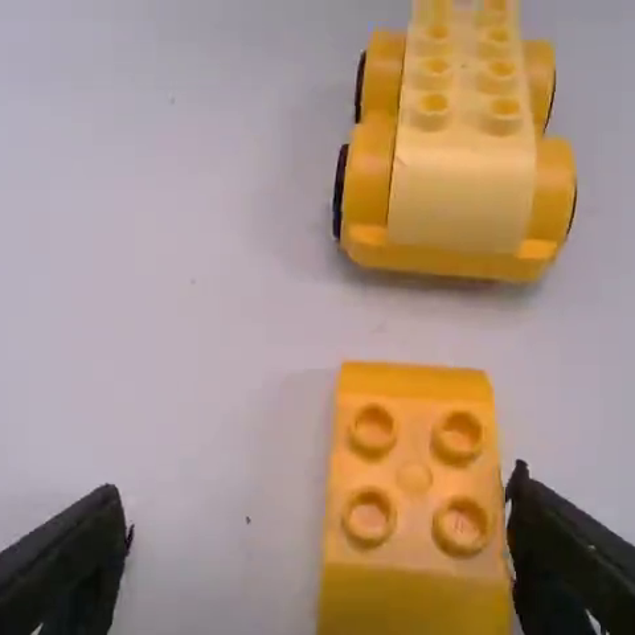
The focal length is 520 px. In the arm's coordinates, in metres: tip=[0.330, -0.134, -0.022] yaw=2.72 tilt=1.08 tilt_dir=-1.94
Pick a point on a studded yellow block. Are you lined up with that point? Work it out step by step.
Studded yellow block: pixel (414, 565)
Going straight down, the gripper lands at: (318, 510)
Gap right in the picture ≈ 0.016 m
Gap up in the picture ≈ -0.011 m
Picture right, in the arm's axes = (cos(yaw), sin(yaw)) = (cos(2.72), sin(2.72)) = (-0.912, 0.409)
Picture up, in the arm's axes = (-sin(yaw), cos(yaw)) = (-0.409, -0.912)
Move = gap right × picture right + gap up × picture up = 0.016 × (-0.912, 0.409) + (-0.011) × (-0.409, -0.912) = (-0.010, 0.017) m
Target = tip + move = (0.330, -0.134) + (-0.010, 0.017) = (0.320, -0.117) m
Distance to move = √((-0.010)² + 0.017²) = 0.01972 m
Lined up (within 0.02 m)? 0.01972 < 0.02, so yes
